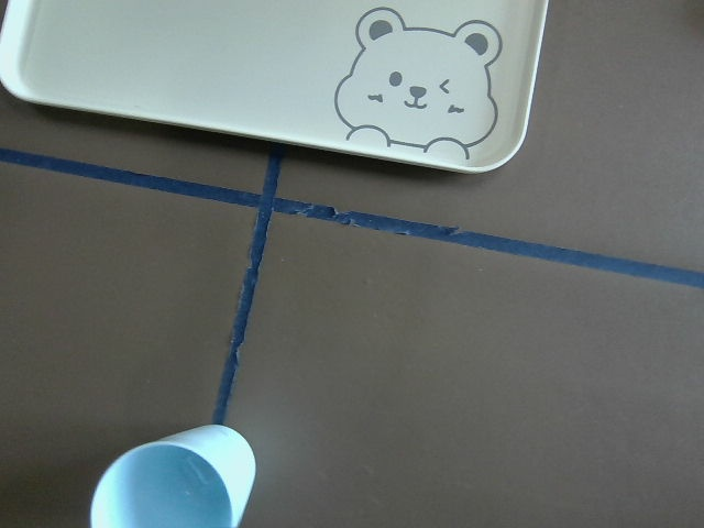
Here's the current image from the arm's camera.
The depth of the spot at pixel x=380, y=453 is 33.9 cm.
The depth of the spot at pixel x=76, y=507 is 34.9 cm.
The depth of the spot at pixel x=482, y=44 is 35.4 cm.
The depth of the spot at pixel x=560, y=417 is 33.4 cm.
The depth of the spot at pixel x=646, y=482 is 32.8 cm.
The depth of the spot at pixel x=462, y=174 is 34.9 cm.
